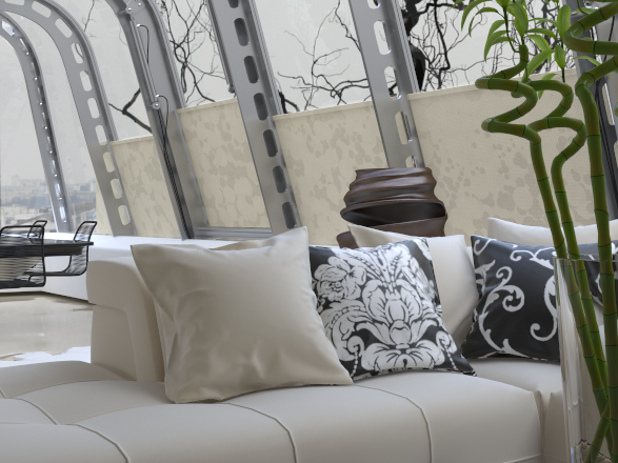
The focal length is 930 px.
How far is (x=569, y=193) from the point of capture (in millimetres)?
5290

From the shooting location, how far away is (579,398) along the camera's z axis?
1.61 meters

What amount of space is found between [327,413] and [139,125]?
23.2 ft

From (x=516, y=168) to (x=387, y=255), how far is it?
2521mm

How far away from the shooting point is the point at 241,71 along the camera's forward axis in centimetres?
713

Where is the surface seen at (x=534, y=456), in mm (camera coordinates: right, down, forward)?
(678, 679, 2920)

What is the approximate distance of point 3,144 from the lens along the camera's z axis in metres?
11.0

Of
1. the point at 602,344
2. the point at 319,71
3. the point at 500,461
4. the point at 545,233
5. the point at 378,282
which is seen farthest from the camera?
the point at 319,71

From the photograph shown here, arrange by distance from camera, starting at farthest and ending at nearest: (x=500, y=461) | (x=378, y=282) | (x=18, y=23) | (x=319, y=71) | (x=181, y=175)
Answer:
(x=18, y=23) > (x=181, y=175) > (x=319, y=71) > (x=378, y=282) > (x=500, y=461)

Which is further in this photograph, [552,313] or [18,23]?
[18,23]

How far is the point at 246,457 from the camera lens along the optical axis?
232cm

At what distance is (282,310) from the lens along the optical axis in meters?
2.84

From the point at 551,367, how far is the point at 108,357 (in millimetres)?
1528

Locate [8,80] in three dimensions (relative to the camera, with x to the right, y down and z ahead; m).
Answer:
(-3.56, -1.79, 10.79)

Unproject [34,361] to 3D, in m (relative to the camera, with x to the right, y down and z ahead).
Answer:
(-1.84, 0.87, 6.17)

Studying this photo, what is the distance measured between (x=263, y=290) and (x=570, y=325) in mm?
1360

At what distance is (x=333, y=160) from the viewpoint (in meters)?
6.85

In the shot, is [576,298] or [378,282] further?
[378,282]

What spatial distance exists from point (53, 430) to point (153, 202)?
7.21 metres

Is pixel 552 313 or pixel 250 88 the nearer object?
pixel 552 313

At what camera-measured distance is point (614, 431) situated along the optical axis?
1578mm

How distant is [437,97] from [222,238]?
10.0ft

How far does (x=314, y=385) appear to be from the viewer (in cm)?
293
